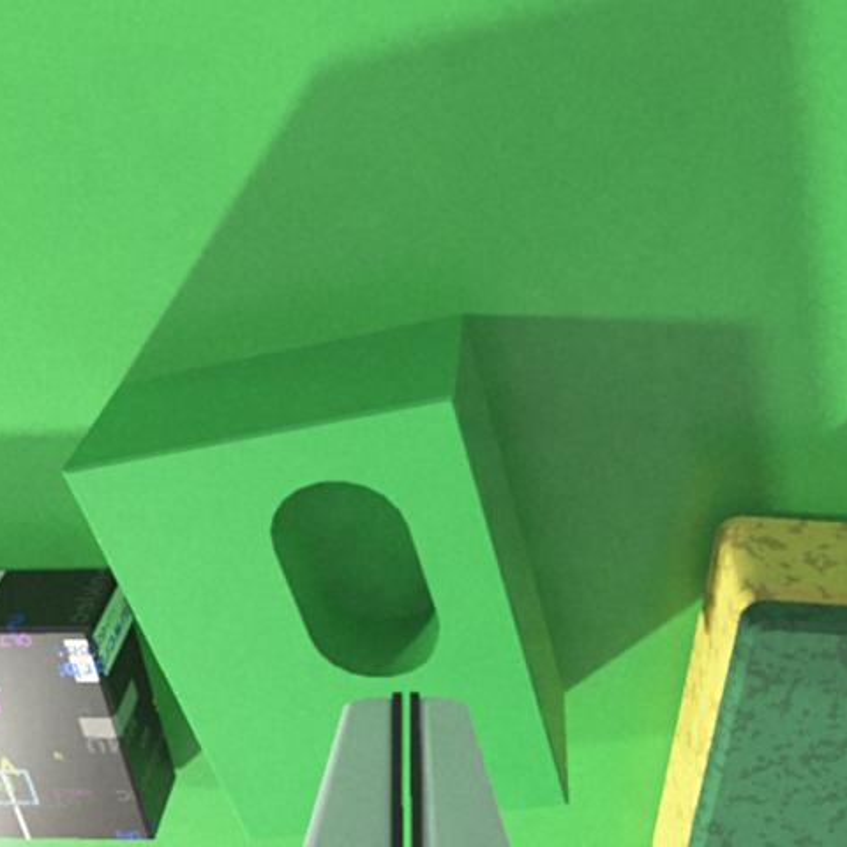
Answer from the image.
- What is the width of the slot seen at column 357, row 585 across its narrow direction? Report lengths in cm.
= 1.9
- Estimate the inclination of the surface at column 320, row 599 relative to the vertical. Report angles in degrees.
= 0
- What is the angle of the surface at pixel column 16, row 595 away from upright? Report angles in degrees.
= 0
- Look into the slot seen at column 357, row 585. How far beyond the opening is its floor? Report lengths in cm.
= 1.2
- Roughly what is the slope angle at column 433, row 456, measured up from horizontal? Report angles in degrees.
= 0
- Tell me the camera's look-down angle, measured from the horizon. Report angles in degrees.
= 59
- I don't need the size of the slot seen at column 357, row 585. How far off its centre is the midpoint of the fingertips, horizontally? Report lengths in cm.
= 0.9
